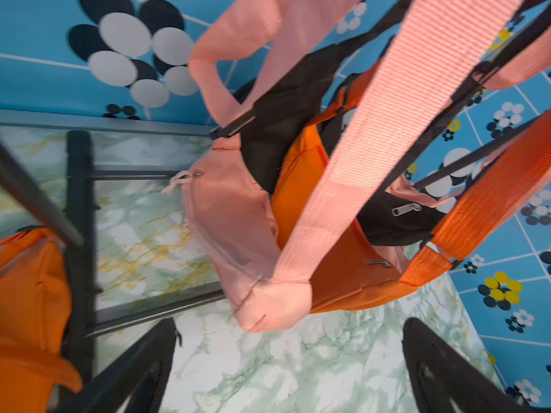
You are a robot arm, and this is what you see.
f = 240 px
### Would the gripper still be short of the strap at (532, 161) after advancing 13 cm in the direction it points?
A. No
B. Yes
A.

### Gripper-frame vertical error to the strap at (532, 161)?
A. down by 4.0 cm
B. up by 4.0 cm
B.

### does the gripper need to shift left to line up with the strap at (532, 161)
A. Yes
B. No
B.

